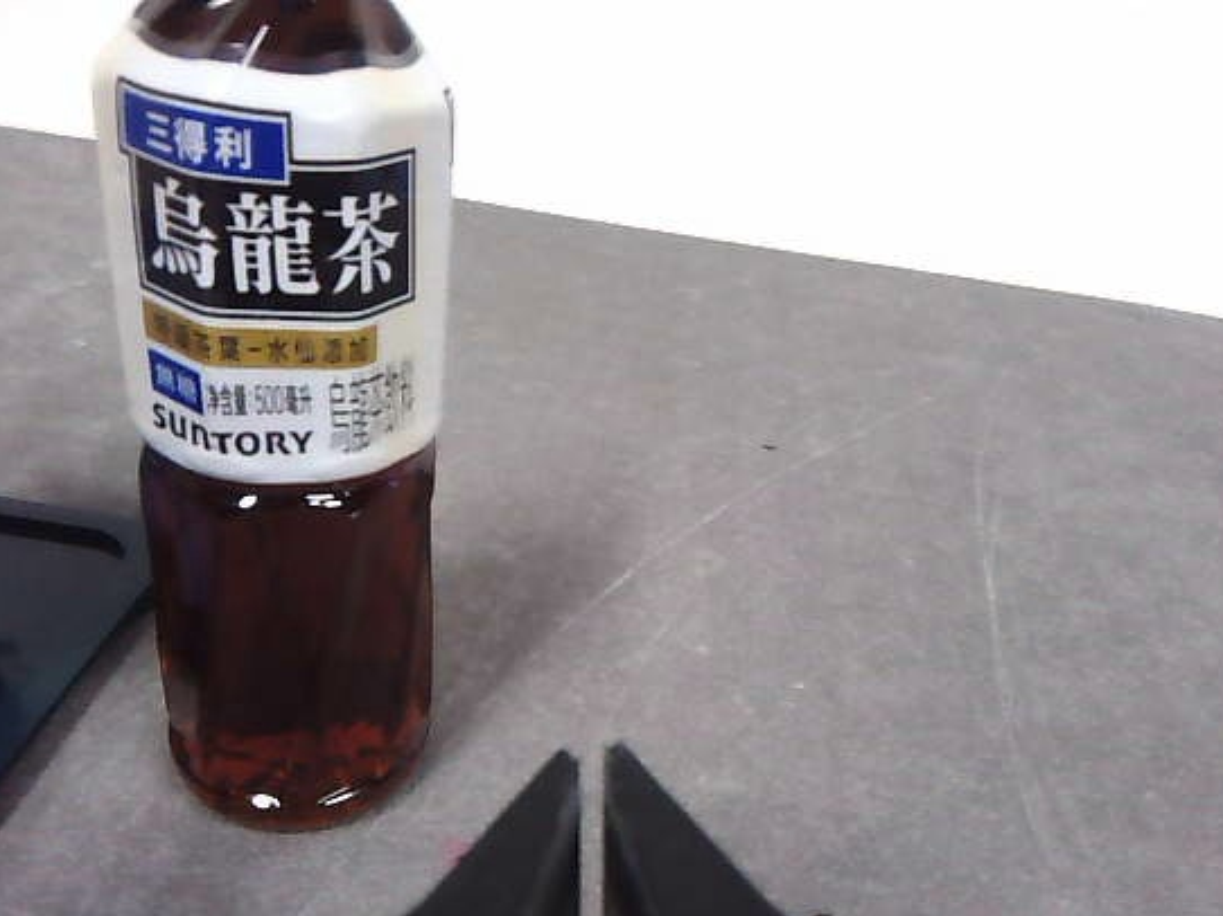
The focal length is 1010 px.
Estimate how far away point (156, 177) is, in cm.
16.4
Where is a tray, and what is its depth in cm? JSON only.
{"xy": [64, 569], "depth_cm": 30.9}
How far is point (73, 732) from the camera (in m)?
0.26
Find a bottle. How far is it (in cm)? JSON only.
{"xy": [276, 134], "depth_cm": 15.9}
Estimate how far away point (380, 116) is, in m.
0.17
